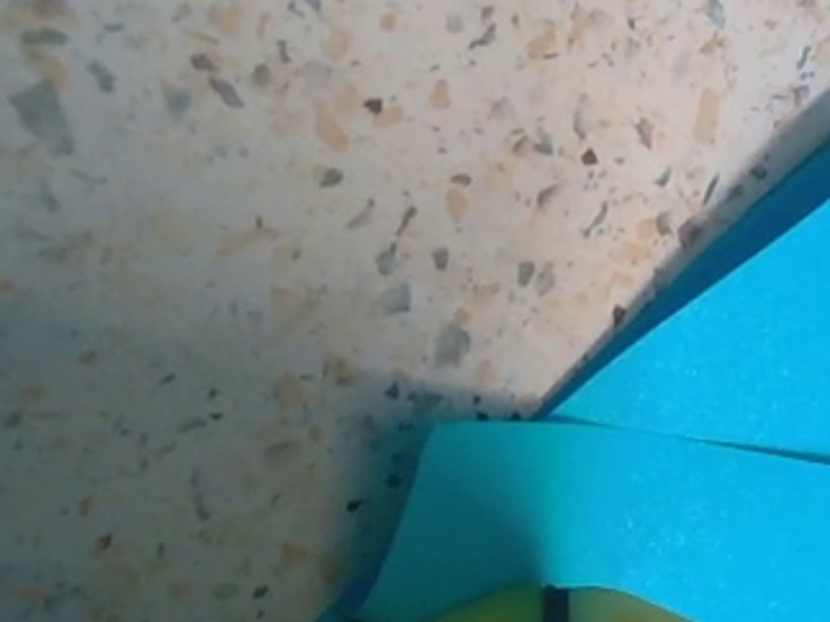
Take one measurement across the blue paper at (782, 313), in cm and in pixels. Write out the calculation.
Physical size ≈ 3.2 cm
Edges: (760, 446), (809, 160)
Size in the image = sqrt((809 - 760)^2 + (446 - 160)^2) = 290 px
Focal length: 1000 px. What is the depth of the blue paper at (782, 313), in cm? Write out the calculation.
Depth = focal length * physical size / size in the image = 1000 * 3.2 / 290 = 11.0 cm
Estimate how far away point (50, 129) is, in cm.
6.1
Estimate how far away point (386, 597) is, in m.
0.08
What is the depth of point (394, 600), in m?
0.08
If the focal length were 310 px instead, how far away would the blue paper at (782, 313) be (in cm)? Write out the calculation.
Depth = focal length * physical size / size in the image = 310 * 3.2 / 290 = 3.4 cm
